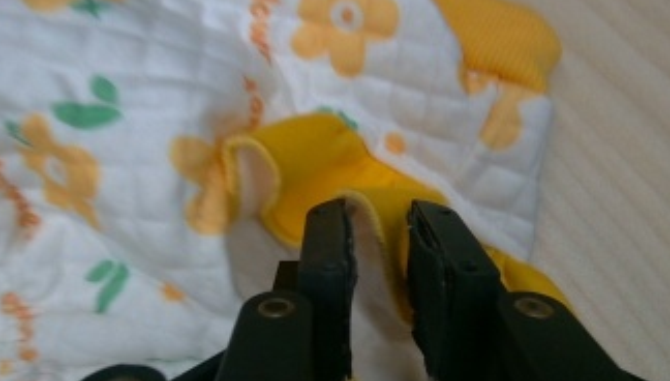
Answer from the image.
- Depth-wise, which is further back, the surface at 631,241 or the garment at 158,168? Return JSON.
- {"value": "surface at 631,241"}
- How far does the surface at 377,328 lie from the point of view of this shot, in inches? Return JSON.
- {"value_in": 4.0}
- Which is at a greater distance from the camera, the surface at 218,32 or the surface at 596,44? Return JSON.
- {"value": "surface at 596,44"}
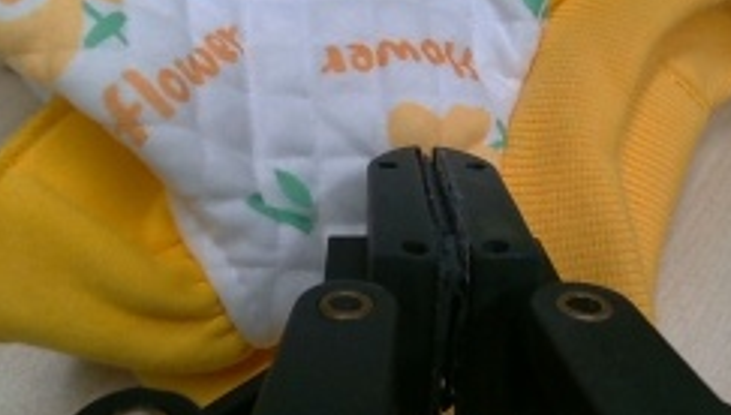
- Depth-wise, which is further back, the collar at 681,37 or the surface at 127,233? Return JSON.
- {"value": "collar at 681,37"}
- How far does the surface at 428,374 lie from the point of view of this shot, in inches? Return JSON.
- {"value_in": 3.2}
